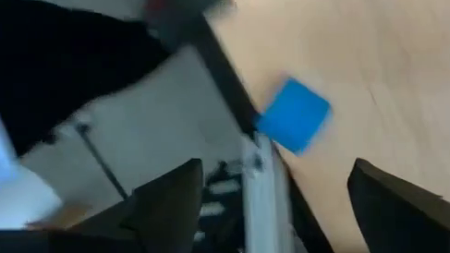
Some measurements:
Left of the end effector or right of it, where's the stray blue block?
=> Right
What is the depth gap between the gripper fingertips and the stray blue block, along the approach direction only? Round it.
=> About 0.06 m
